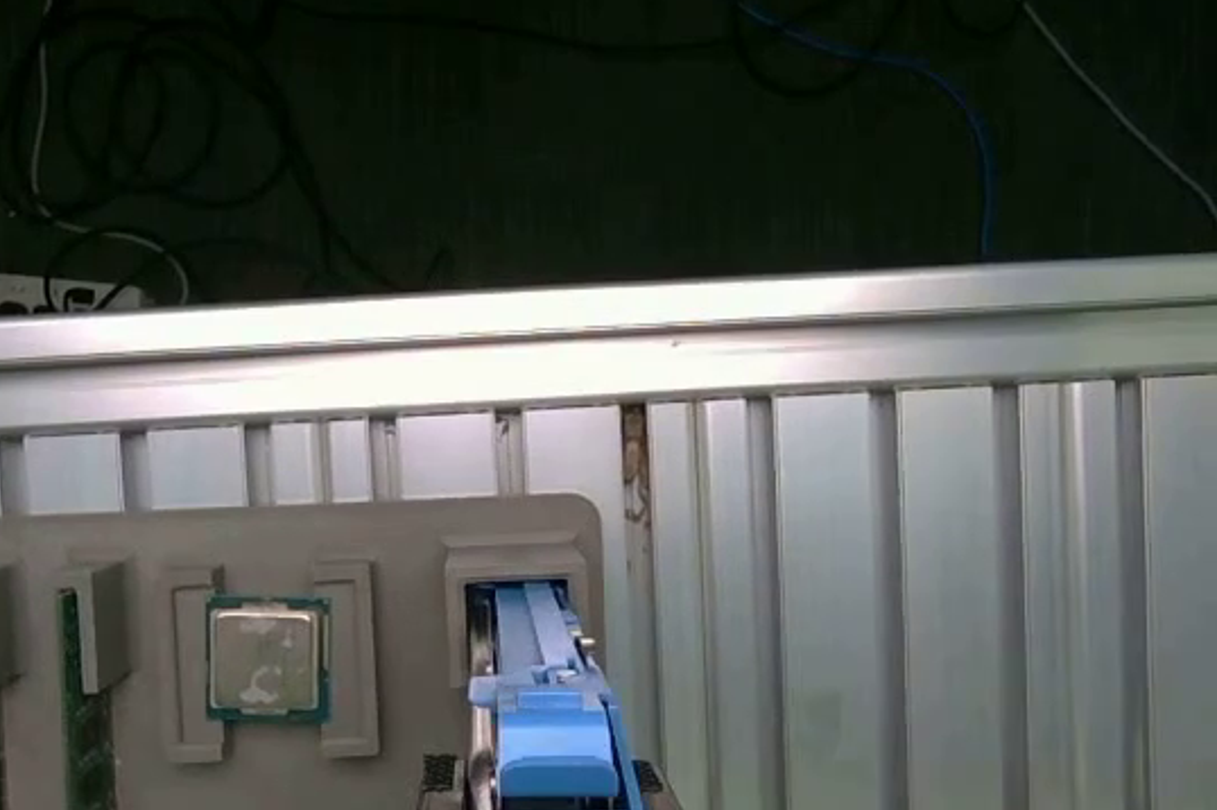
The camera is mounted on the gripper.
Down or up in the picture: which way must the disk go to end up at the grey holder tray near (385, 535)?
up
So in this shot, is the processor chip right or left of the disk?
left
If the gripper fingers can only open to 6 centimeters, is the processor chip too wide to fit between them?
no
